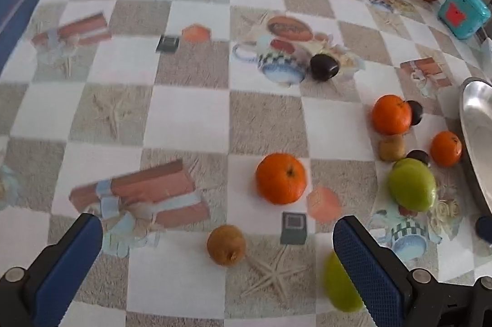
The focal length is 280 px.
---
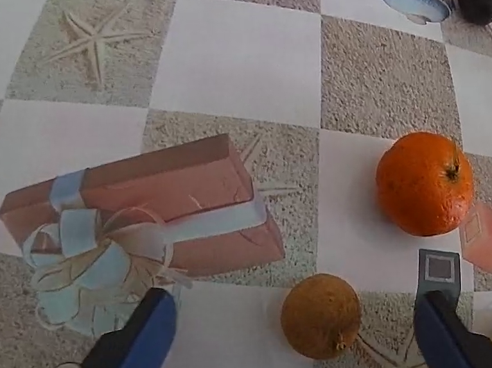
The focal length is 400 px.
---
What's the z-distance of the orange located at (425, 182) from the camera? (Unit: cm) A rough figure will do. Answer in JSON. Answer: {"value_cm": 12}
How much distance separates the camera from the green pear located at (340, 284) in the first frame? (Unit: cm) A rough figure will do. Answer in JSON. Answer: {"value_cm": 14}
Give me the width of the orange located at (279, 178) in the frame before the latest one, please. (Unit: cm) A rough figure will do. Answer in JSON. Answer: {"value_cm": 4}
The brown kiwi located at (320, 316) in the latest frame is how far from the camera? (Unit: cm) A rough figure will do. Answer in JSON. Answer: {"value_cm": 11}
